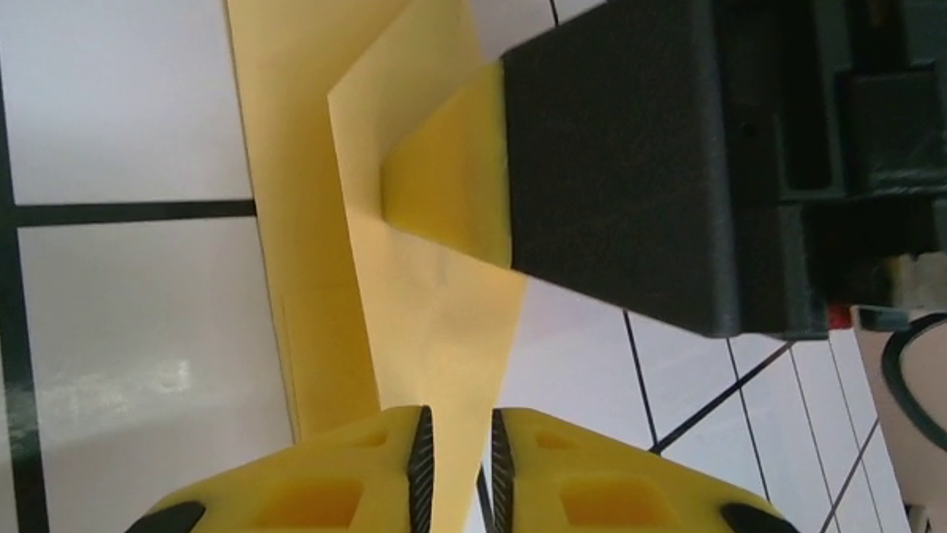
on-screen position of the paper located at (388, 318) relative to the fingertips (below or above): above
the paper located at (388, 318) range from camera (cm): 15.4
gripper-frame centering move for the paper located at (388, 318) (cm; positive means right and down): (-1.8, 2.1)
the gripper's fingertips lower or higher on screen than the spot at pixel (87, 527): higher
